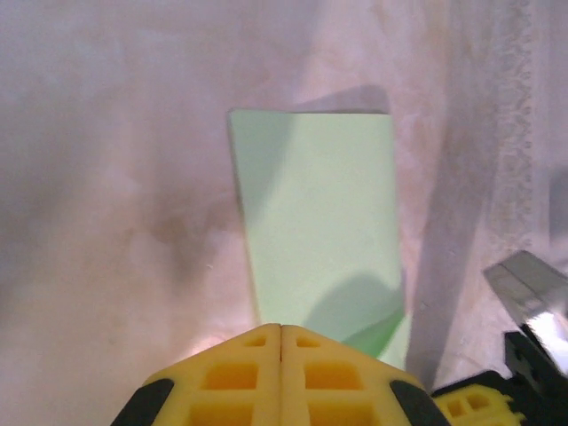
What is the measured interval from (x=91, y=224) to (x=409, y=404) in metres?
0.073

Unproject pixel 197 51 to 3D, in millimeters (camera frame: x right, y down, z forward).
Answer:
(-22, -45, 96)

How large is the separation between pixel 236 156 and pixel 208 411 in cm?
7.0

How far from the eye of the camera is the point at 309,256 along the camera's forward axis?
131 mm

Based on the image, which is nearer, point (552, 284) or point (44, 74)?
point (44, 74)

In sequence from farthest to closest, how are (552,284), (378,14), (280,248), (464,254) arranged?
(464,254) → (378,14) → (552,284) → (280,248)

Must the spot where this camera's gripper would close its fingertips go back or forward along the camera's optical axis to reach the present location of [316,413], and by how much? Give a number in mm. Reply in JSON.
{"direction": "back", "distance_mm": 35}

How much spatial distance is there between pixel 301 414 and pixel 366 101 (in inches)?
5.41

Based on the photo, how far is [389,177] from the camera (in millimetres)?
174

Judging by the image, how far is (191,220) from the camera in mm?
96

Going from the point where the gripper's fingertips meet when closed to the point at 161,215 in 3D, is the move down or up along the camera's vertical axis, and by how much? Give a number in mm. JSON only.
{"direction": "up", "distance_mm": 34}

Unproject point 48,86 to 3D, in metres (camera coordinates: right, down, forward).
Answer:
(-0.048, -0.027, 0.071)

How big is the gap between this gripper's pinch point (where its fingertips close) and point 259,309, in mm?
22

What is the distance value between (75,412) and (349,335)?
0.353 feet

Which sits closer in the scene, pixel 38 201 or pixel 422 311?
pixel 38 201

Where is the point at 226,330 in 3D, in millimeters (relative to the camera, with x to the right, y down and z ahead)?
(-15, 34, 105)

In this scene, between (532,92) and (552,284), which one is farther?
(532,92)

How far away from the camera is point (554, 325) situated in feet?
0.443

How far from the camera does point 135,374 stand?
8.6cm

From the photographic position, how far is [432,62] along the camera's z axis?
210 millimetres

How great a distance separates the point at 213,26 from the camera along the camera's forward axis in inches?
3.91

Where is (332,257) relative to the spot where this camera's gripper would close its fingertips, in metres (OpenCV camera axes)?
(0.021, -0.017, 0.048)

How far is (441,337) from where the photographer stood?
229 mm

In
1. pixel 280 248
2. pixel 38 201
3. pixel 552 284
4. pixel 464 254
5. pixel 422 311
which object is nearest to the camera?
pixel 38 201

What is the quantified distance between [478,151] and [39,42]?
0.296 m

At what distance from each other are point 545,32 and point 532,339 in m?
0.497

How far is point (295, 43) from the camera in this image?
4.87 inches
